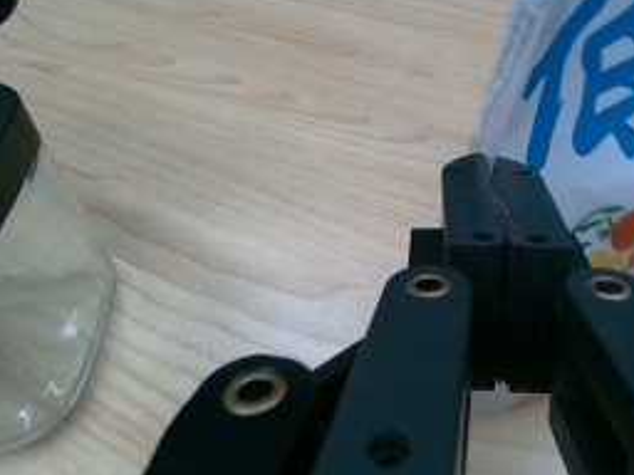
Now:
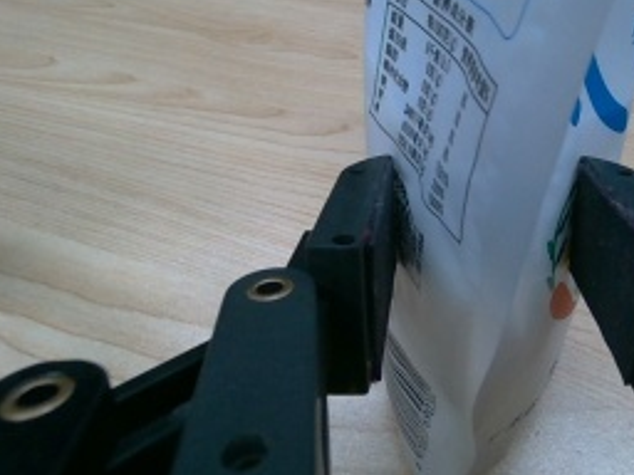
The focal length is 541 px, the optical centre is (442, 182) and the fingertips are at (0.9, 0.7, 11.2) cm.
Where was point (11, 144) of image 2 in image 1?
[139, 130]
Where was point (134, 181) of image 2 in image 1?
[240, 170]
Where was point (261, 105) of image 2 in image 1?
[348, 112]
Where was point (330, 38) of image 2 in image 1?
[410, 57]
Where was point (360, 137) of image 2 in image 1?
[437, 147]
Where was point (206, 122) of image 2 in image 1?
[301, 124]
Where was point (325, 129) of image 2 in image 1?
[404, 138]
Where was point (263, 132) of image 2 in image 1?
[350, 136]
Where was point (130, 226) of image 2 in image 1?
[236, 207]
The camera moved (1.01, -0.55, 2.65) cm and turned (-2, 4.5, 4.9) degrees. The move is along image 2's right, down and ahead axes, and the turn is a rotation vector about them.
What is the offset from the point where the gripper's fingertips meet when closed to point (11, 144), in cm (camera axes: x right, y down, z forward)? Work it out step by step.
Same point in image 1: (139, 130)
Lens distortion: small
With the camera's turn undone = (139, 130) rotated by (2, -4.5, -4.9) degrees = (75, 137)
Disparity in x = 75 - 11 = 64 px
Pixels from centre = 75 - 442 = -367 px
Depth = (focal length · move right - pixels from centre · move ahead) / disparity = (541 · 1.01 - (-367) · 2.65) / 64 = (546.41 - (-972.55)) / 64 = 1518.96 / 64 = 23.7 cm
Right of the camera ≈ -19.1 cm
Down from the camera ≈ -1.7 cm
Offset = (right, down, depth) - fingertips = (-19.1, -1.7, 23.7) - (0.9, 0.7, 11.2) = (-20.0, -2.4, 12.5) cm
Between the fingers? no
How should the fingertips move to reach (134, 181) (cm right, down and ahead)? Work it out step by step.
Same point in image 1: (240, 170)
Lens distortion: small
With the camera's turn undone = (240, 170) rotated by (2, -4.5, -4.9) degrees = (189, 170)
Disparity in x = 189 - 134 = 55 px
Pixels from centre = 189 - 442 = -253 px
Depth = (focal length · move right - pixels from centre · move ahead) / disparity = (541 · 1.01 - (-253) · 2.65) / 55 = (546.41 - (-670.45)) / 55 = 1216.86 / 55 = 22.1 cm
Right of the camera = (x - centre x) · depth / focal length = (134 - 442) · 22.1 / 541 = -12.6 cm
Down from the camera = (y - centre y) · depth / focal length = (181 - 182) · 22.1 / 541 = 0.0 cm
Offset = (right, down, depth) - fingertips = (-12.6, 0.0, 22.1) - (0.9, 0.7, 11.2) = (-13.5, -0.7, 10.9) cm
Between the fingers? no
